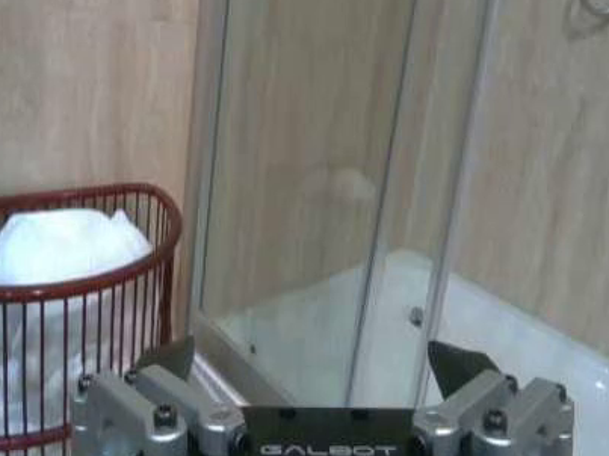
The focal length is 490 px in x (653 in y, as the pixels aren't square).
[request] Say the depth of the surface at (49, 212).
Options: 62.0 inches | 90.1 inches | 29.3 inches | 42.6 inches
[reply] 29.3 inches
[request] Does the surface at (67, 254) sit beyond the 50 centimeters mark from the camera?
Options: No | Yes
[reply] Yes
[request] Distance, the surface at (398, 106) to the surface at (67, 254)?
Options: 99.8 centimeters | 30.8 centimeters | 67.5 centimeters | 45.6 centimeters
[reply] 45.6 centimeters
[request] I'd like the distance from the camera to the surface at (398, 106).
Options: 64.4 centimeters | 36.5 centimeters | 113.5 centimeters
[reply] 64.4 centimeters
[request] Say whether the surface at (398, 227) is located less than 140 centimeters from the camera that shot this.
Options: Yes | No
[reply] Yes
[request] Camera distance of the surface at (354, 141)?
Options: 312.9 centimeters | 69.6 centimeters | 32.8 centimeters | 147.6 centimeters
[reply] 69.6 centimeters
